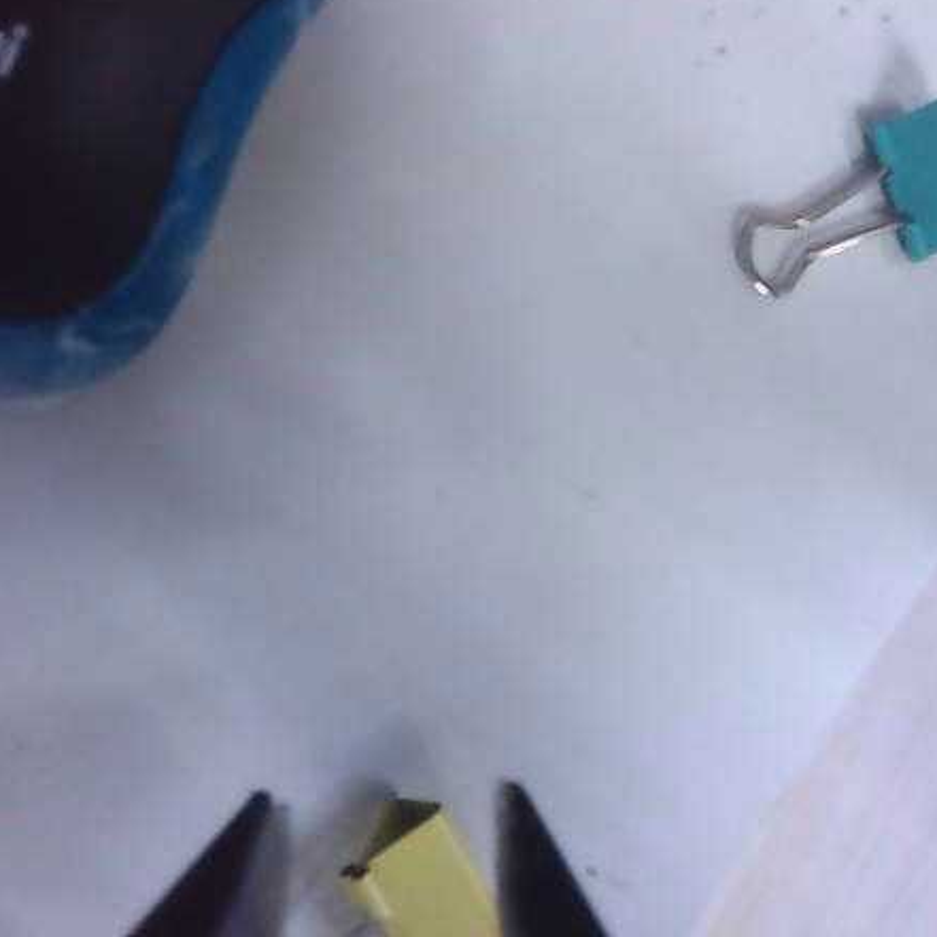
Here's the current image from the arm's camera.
Q1. Does the TCP fall short of the yellow clip at (421,880) after 52 mm along its heading?
A1. no

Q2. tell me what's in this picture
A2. a gripper's two dark jaws are on either side of a yellow clip on a white surface, with a teal binder clip on the right and a dark object with a blue edge at the top left.

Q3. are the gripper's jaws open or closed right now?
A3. the jaws are open, with a gap between them.

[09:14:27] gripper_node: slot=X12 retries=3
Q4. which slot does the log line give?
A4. the log line gives slot X12.

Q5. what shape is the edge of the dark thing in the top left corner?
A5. curved and wavy

